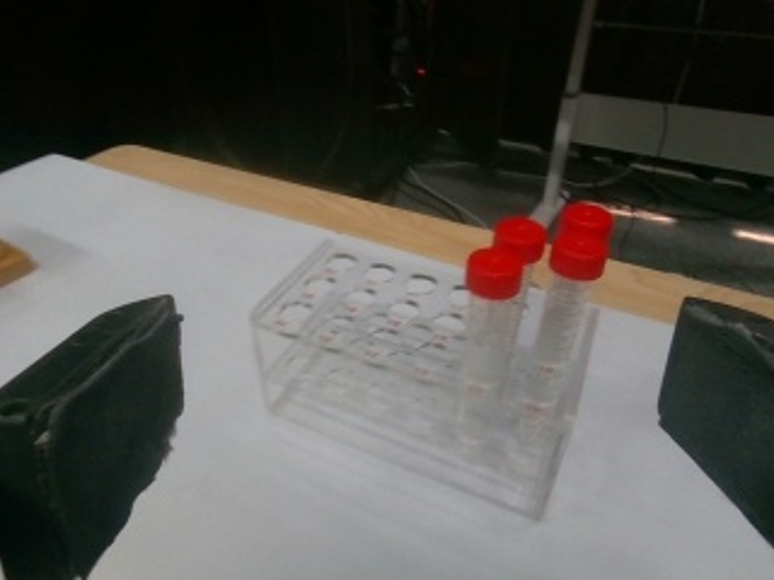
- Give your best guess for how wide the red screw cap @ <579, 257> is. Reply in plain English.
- It's about 2.0 cm across.
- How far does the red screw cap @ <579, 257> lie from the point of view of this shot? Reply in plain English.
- I'd estimate 19.6 cm.
